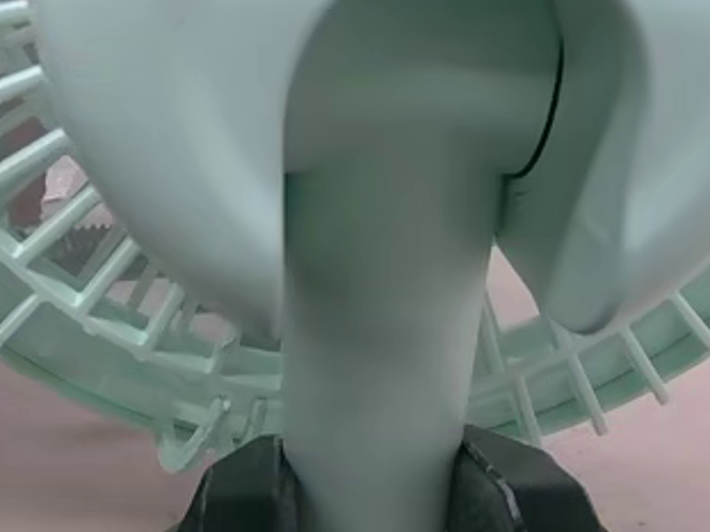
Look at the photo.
From where this photo was taken, how far away is point (81, 510) (m)? Number only.

0.240

How far off is point (626, 53) from whoever took this picture (m)? Number only.

0.060

Depth estimate for point (206, 524), please. [m] Number only.

0.070

